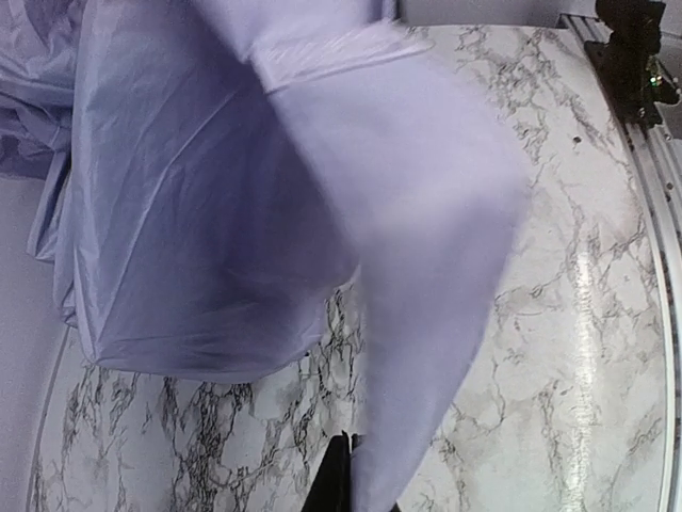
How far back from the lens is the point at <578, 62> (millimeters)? Roughly 401 millimeters from the viewpoint.
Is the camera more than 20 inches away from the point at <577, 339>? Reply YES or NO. NO
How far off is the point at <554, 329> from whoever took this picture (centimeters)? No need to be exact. It's about 26 centimeters away.
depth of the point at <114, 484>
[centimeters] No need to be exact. The point at <114, 484> sits about 29 centimeters away.
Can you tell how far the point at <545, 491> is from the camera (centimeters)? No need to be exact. Looks like 21 centimeters.
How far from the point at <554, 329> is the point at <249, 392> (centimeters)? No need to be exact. About 27 centimeters.
